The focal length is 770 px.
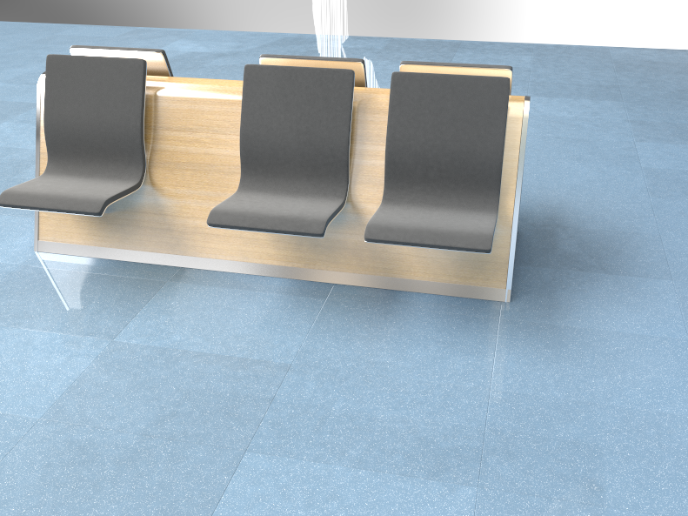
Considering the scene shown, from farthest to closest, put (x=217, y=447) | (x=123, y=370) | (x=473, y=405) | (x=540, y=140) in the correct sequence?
(x=540, y=140) → (x=123, y=370) → (x=473, y=405) → (x=217, y=447)

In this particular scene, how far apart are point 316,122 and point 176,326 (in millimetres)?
1041

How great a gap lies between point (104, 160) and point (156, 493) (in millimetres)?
1807

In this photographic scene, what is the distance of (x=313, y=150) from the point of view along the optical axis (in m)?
3.33

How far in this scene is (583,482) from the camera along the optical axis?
232 cm

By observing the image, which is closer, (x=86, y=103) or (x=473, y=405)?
(x=473, y=405)

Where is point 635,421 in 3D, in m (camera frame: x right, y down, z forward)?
(0.98, 0.55, 2.57)

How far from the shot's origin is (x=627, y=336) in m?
3.03

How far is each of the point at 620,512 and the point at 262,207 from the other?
178 centimetres

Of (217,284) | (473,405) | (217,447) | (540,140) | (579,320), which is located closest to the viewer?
(217,447)

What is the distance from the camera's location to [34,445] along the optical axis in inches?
99.3

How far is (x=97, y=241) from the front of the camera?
145 inches

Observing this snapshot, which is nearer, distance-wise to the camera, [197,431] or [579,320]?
[197,431]

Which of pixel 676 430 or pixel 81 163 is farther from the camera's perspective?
pixel 81 163

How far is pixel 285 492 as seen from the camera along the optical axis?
2.31 meters

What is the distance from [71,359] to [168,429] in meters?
0.61

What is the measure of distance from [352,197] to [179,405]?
47.5 inches

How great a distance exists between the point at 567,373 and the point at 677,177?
2.25 metres

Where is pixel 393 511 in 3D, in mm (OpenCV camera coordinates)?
(144, 734, 2237)

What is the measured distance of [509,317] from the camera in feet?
10.4

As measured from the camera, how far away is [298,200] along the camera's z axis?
3.31 m

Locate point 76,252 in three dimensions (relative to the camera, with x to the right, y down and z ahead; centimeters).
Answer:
(-128, -3, 372)

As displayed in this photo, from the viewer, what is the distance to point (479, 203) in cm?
321
